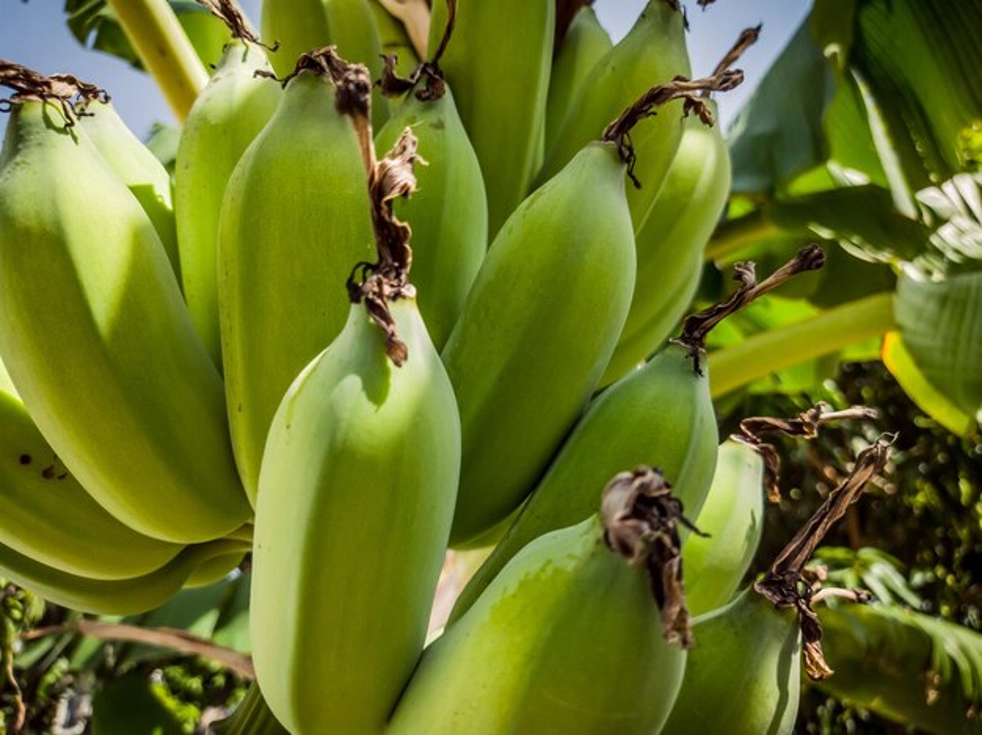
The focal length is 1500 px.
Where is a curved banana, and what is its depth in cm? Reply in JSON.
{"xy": [287, 254], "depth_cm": 37.6}
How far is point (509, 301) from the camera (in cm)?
39.0
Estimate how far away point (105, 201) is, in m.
0.383
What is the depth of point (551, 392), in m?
0.392
